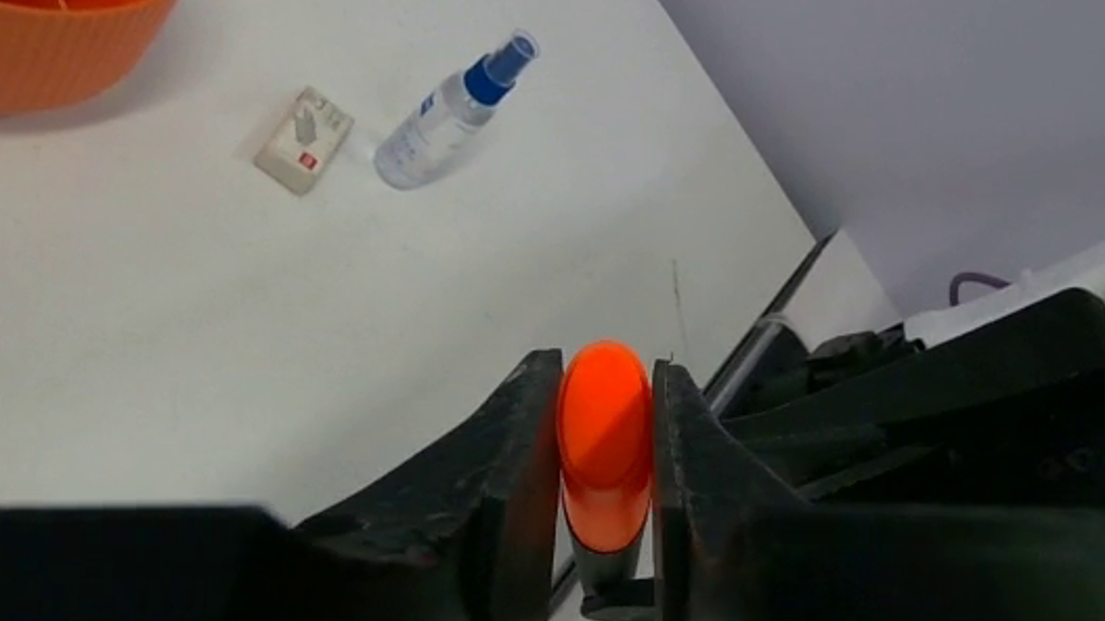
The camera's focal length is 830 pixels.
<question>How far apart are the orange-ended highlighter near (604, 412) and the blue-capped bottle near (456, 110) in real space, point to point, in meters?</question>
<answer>about 0.332 m</answer>
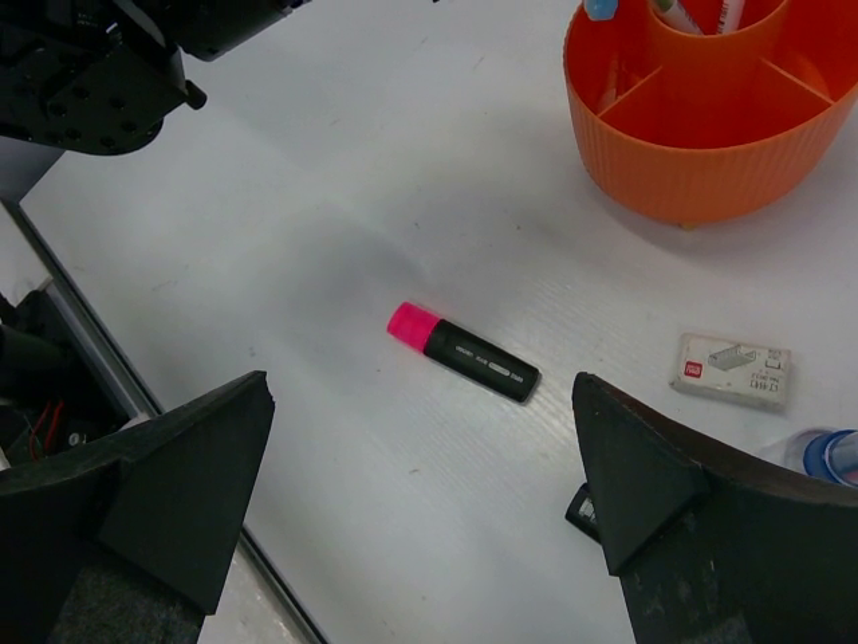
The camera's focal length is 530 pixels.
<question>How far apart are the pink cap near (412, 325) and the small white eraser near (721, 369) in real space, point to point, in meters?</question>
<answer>about 0.185 m</answer>
